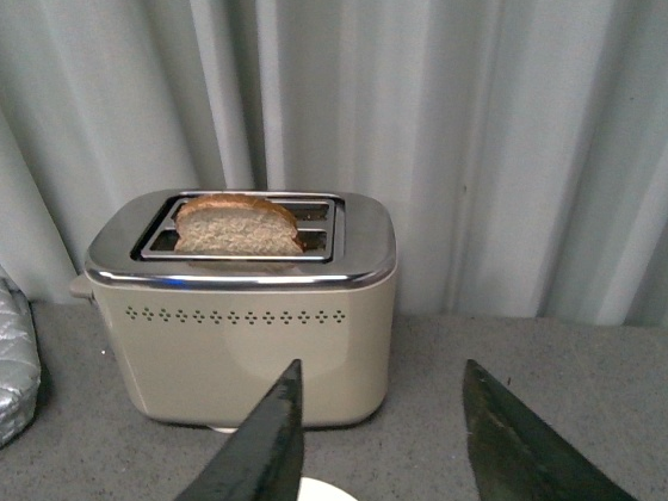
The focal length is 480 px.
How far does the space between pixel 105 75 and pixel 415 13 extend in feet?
0.980

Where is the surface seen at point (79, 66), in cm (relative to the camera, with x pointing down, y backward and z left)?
(-17.8, -46.2, 24.7)

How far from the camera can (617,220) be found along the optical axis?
538 millimetres

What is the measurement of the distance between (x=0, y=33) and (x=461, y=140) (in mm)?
491

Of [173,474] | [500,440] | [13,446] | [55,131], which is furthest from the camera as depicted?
[55,131]

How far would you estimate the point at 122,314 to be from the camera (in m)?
0.369

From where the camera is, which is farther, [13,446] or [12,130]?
[12,130]

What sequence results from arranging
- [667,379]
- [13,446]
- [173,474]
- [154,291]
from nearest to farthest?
[154,291] → [173,474] → [13,446] → [667,379]

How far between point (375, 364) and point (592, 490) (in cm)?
35.6

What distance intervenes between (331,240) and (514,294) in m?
0.309

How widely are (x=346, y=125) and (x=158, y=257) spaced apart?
27.0 cm

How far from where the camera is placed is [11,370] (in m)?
0.457

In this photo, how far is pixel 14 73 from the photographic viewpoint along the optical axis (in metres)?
0.507

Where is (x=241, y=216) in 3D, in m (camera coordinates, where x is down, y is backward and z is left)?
(-0.026, -0.362, 0.070)

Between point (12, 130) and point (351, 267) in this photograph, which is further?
point (12, 130)

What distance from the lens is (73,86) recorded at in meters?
0.481

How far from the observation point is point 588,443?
432 millimetres

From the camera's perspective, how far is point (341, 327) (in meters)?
0.372

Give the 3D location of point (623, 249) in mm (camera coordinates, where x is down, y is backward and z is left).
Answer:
(-1, -539, -331)

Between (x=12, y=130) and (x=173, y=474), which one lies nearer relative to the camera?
(x=173, y=474)

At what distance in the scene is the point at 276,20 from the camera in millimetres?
450

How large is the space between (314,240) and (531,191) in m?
0.268

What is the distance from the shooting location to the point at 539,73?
0.461m
